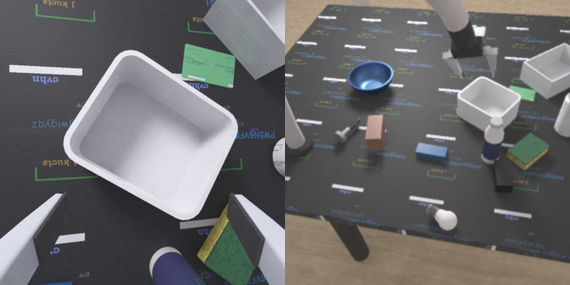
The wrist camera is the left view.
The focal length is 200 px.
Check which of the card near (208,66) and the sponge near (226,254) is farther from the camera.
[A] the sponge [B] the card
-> B
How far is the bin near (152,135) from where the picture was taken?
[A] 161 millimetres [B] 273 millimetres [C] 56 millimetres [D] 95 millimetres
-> B
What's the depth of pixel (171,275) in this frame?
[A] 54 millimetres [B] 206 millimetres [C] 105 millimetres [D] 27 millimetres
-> B
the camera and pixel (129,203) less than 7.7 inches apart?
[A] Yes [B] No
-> B
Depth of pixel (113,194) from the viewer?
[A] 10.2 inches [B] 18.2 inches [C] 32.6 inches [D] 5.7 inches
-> A
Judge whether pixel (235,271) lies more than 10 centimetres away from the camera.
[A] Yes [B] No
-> A
